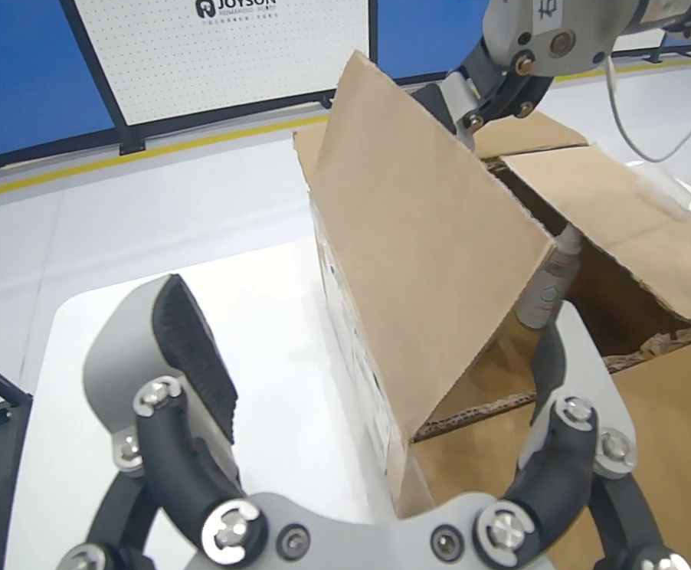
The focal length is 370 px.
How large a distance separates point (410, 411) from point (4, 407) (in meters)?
0.722

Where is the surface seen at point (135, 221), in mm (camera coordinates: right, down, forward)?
(-915, -276, 1622)

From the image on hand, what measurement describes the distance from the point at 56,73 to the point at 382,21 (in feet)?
5.731

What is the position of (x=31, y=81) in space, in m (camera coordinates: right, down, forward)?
(-1.531, -0.986, 1.761)

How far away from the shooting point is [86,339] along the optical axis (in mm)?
428

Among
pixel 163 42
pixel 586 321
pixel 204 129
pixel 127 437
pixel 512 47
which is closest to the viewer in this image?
pixel 127 437

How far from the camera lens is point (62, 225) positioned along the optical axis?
5.349ft

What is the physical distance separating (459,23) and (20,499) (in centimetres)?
285.8

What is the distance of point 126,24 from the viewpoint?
175.3 centimetres

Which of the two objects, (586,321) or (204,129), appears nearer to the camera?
(586,321)

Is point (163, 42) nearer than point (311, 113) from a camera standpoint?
Yes

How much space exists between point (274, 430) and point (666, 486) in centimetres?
29.4

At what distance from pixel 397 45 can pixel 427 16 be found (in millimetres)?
237

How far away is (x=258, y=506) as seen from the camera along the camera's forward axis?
0.062 metres

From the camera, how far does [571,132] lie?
38.2 centimetres

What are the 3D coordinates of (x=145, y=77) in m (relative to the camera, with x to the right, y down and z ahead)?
(-1.054, -1.088, 1.927)

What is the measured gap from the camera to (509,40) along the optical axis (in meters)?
0.148

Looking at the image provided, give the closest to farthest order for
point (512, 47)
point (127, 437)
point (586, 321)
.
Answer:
point (127, 437), point (512, 47), point (586, 321)

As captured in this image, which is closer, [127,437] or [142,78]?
[127,437]

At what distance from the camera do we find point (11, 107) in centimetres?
179.9

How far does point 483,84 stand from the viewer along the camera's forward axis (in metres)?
0.173

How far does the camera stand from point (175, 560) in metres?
0.281

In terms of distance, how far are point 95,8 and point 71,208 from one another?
93.5 cm
